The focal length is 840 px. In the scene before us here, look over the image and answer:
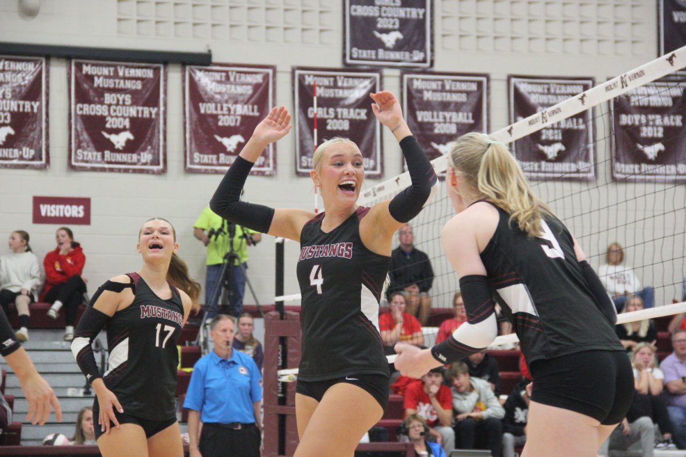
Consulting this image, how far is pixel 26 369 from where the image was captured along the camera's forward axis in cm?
346

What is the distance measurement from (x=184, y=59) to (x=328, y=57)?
7.85 feet

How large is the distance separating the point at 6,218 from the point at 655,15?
453 inches

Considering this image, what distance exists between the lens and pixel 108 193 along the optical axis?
43.2 ft

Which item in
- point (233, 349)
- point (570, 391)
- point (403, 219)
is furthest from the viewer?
point (233, 349)

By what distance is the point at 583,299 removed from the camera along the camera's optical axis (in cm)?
307

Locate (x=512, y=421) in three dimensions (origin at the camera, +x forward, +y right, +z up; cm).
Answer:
(961, 195, -222)

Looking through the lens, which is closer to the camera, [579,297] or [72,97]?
[579,297]

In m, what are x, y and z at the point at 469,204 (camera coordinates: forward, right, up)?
(3.45, 0.52, 0.10)

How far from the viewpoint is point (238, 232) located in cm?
1291

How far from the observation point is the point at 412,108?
46.3 feet

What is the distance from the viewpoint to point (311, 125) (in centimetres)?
1384

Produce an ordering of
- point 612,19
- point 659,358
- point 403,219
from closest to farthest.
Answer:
point 403,219 → point 659,358 → point 612,19

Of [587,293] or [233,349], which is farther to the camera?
[233,349]

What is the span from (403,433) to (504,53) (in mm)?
8017

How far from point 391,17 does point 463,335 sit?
1177 centimetres

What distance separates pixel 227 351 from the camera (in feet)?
26.3

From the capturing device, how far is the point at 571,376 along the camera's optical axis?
2916 mm

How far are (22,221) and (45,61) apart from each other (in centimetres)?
253

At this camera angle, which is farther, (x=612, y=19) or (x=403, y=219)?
(x=612, y=19)

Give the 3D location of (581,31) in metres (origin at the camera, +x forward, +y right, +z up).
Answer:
(14.75, 4.20, 3.48)

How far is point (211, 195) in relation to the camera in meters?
13.3

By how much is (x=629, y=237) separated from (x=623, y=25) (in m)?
3.81
